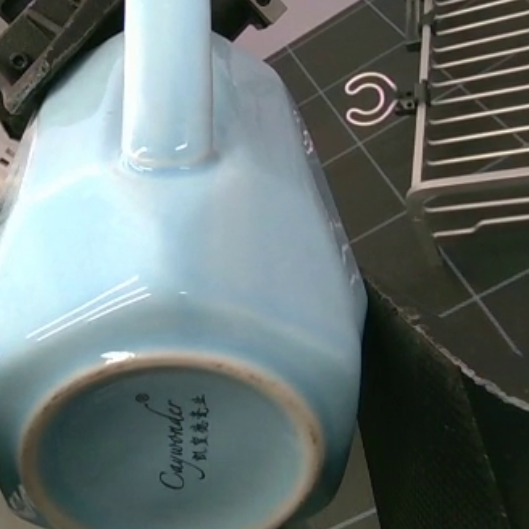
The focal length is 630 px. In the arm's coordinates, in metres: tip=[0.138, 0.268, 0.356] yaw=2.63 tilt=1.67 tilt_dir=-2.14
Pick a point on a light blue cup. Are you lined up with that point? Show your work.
Light blue cup: pixel (168, 300)
Spot straight below the gripper: (168, 278)
Gap right in the image ≈ 0.022 m
Gap up in the image ≈ -0.038 m
Image right, in the arm's axes = (cos(yaw), sin(yaw)) = (cos(2.63), sin(2.63)) = (-0.872, 0.490)
Image up, in the arm's axes = (-sin(yaw), cos(yaw)) = (-0.490, -0.872)
Move = gap right × image right + gap up × image up = 0.022 × (-0.872, 0.490) + (-0.038) × (-0.490, -0.872) = (-0.001, 0.044) m
Target = tip + move = (0.138, 0.268) + (-0.001, 0.044) = (0.137, 0.312) m
Distance to move = √((-0.001)² + 0.044²) = 0.044 m
Lined up (within 0.02 m)? 0.044 ≥ 0.02, so no
